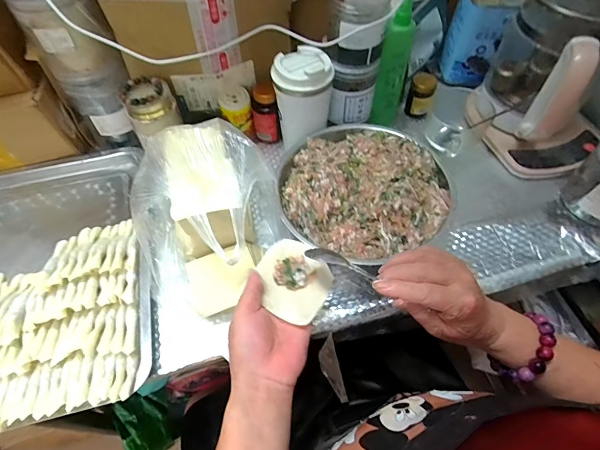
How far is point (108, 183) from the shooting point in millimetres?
579

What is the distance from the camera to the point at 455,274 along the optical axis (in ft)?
1.046

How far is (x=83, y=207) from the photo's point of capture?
573 millimetres

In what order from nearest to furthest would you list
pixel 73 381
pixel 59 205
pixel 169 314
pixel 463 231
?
1. pixel 73 381
2. pixel 169 314
3. pixel 463 231
4. pixel 59 205

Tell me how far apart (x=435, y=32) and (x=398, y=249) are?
0.432 meters

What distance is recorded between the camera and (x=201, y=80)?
0.548 metres

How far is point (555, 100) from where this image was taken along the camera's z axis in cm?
49.7

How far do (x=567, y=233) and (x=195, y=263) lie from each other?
50.6cm

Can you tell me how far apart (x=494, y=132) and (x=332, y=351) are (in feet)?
1.455

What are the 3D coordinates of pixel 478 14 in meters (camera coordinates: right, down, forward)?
(0.284, -0.335, 0.579)

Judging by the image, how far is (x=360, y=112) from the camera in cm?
59.5

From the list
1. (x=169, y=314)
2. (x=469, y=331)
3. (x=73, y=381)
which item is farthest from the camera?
(x=169, y=314)

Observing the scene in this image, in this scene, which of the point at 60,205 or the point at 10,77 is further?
the point at 60,205

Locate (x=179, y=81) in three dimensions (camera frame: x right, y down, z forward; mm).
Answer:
(-181, -216, 547)

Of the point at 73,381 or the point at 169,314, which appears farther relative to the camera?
the point at 169,314

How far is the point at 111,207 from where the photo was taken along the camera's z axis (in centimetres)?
56.6

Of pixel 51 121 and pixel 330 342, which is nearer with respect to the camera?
pixel 330 342

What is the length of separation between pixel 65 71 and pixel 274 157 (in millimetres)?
318

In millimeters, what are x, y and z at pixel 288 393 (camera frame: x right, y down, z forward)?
(-10, 149, 323)

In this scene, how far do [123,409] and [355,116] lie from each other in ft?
2.513

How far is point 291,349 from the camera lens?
33.4cm

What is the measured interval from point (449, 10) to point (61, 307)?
0.754m

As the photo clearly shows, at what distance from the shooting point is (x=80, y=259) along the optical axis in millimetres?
481
